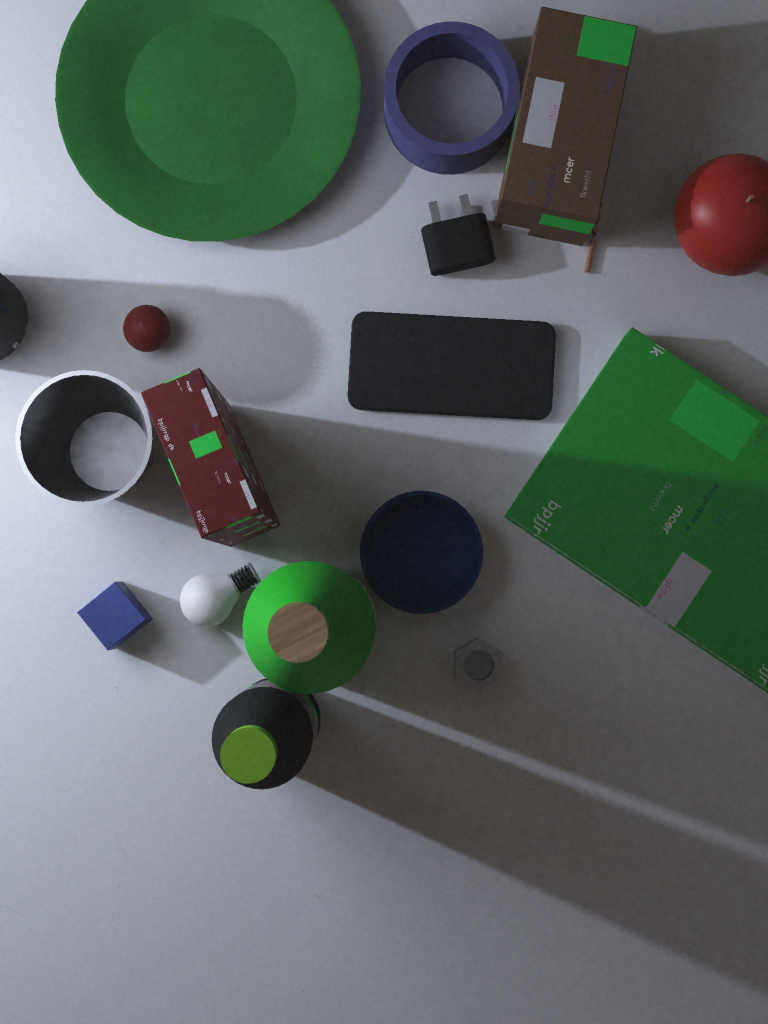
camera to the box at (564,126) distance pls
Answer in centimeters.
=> The box at (564,126) sits 99.5 cm from the camera.
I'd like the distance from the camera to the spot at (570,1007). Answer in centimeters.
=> In camera coordinates, the spot at (570,1007) has a depth of 104.4 cm.
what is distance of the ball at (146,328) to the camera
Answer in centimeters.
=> In this image, the depth of the ball at (146,328) is roughly 103.6 cm.
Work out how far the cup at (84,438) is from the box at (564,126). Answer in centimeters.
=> Straight-line distance, the cup at (84,438) to the box at (564,126): 38.8 cm.
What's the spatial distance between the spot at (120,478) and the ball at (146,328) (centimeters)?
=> The distance separating the spot at (120,478) and the ball at (146,328) is roughly 10.6 cm.
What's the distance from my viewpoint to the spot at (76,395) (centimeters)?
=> The spot at (76,395) lies at roughly 101.0 cm from the camera.
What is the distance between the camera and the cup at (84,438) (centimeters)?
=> The cup at (84,438) has a depth from the camera of 106.0 cm.
